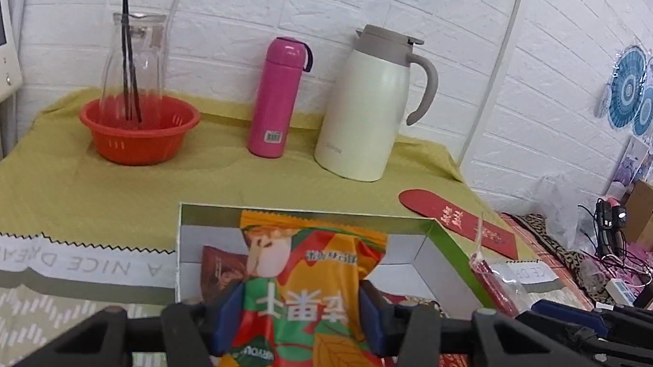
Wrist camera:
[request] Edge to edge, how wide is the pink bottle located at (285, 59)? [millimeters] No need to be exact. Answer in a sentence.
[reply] The breadth of the pink bottle located at (285, 59) is about 60 millimetres.
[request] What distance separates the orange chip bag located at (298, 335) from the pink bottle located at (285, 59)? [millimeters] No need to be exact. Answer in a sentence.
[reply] Going straight from the orange chip bag located at (298, 335) to the pink bottle located at (285, 59) covers 477 millimetres.
